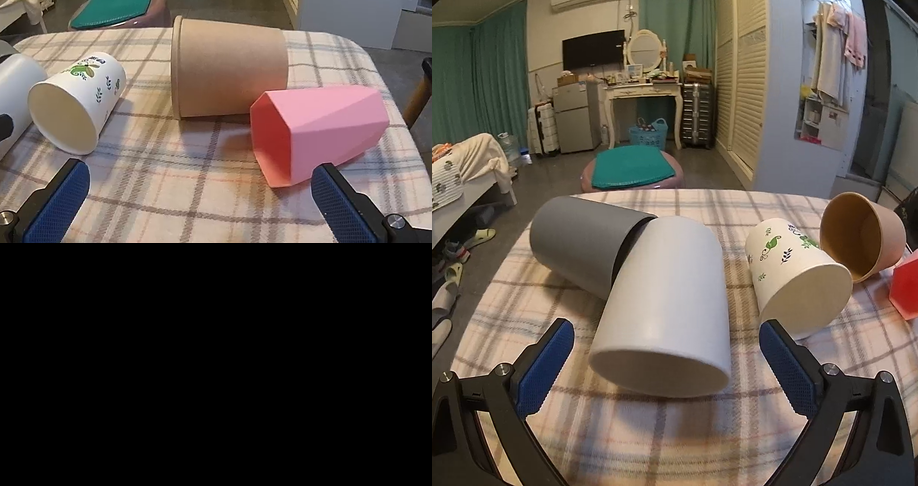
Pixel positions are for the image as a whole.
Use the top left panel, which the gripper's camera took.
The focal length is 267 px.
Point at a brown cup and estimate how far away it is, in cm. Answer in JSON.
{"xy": [228, 71], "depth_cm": 19.1}
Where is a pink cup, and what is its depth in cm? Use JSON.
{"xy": [319, 132], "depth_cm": 14.4}
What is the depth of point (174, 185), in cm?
18.4
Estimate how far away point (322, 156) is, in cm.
14.9
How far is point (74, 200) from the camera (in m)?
0.089
